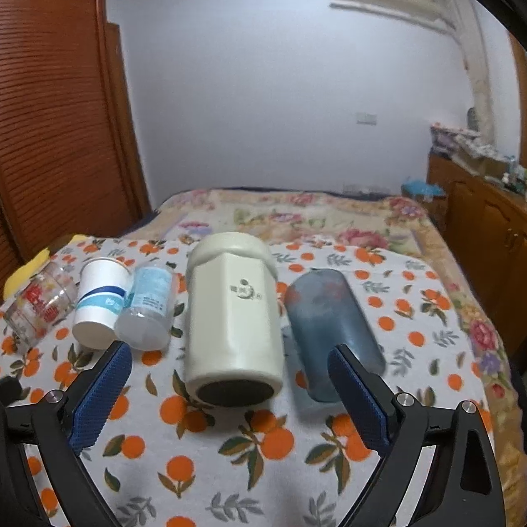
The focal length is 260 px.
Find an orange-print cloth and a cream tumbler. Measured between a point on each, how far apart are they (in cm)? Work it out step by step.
Orange-print cloth: at (237, 446), depth ≈ 15.9 cm
Cream tumbler: at (232, 313), depth ≈ 17.2 cm
Offset in the image plane ≈ 10.2 cm
Depth offset = 17.2 - 15.9 = 1.3 cm
Distance = √(offset in the image plane² + depth offset²) = √(10.2² + 1.3²) = 10.3 cm
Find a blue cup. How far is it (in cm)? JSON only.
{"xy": [332, 321], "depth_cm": 17.5}
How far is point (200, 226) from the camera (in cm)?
103.4
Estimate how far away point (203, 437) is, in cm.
16.7
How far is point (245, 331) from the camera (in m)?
0.163
